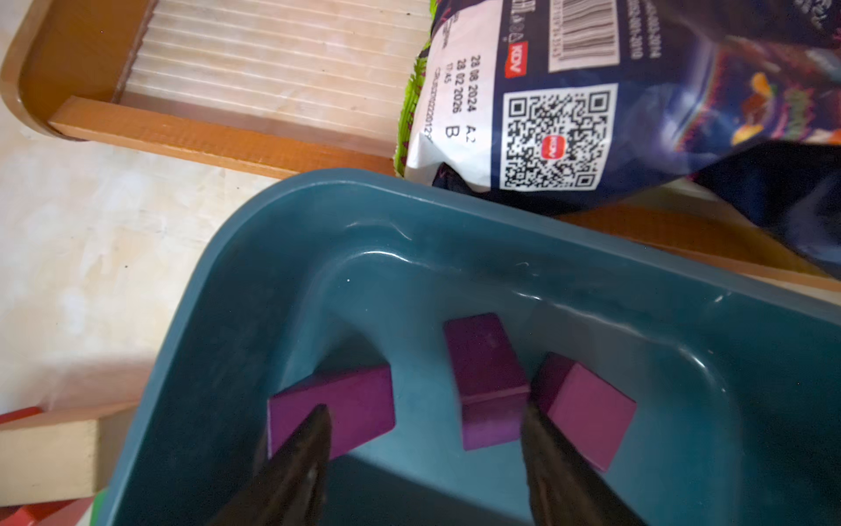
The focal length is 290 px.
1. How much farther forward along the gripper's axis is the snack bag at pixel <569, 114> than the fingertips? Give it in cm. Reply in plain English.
The approach depth from the fingertips to the snack bag at pixel <569, 114> is about 3.7 centimetres.
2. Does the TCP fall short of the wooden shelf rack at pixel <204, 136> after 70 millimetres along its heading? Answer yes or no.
yes
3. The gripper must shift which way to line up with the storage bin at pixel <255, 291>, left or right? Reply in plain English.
From the hand's current position, the storage bin at pixel <255, 291> is to the left.
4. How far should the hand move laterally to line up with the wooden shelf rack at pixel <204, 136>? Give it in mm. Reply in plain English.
Laterally, the wooden shelf rack at pixel <204, 136> lies away from the gripper tips by 115 millimetres left.
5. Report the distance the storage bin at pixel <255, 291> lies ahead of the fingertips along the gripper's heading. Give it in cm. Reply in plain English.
The remaining forward travel before the fingers are even with the storage bin at pixel <255, 291> is 3.7 centimetres.
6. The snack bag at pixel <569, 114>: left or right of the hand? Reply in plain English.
The side of the gripper that the snack bag at pixel <569, 114> is on is the right.
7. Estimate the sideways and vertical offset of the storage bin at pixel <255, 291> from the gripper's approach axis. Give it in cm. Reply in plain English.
To line the gripper up with the storage bin at pixel <255, 291> in its own frame, it should move 6.9 centimetres left and 2.1 centimetres up.
